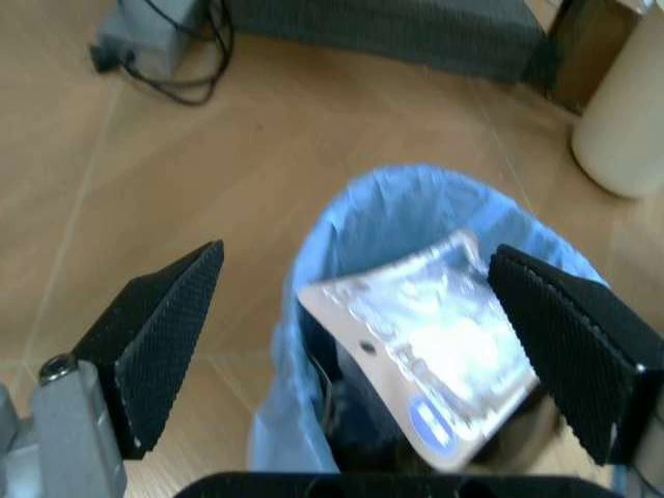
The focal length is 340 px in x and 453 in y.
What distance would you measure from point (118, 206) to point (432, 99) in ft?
2.206

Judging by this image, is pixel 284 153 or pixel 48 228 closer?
pixel 48 228

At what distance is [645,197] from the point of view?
772 millimetres

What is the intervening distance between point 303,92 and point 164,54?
0.271 m

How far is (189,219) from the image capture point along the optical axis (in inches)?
20.11

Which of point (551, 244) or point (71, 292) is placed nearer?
point (551, 244)

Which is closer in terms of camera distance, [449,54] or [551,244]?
[551,244]

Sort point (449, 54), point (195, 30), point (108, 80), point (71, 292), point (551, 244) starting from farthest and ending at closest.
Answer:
point (449, 54)
point (195, 30)
point (108, 80)
point (71, 292)
point (551, 244)

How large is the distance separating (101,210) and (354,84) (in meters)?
0.535

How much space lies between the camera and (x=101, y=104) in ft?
1.919

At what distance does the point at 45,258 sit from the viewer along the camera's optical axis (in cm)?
43.8

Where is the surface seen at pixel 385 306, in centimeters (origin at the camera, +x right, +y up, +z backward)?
(3.7, -2.6, -21.4)

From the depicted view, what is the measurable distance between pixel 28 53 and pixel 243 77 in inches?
15.01

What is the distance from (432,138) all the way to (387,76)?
17.7 cm

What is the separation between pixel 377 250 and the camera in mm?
286

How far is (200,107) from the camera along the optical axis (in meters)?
0.631

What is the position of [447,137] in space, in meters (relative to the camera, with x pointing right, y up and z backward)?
(0.265, 0.188, -0.734)

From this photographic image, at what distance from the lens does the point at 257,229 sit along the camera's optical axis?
1.724 feet

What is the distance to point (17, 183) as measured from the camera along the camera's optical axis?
0.482 m

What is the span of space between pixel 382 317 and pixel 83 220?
1.546 feet

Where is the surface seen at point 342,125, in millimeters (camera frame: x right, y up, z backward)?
(31, 194, -687)

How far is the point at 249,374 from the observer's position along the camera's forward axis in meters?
0.422

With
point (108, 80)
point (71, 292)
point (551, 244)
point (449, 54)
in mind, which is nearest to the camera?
point (551, 244)
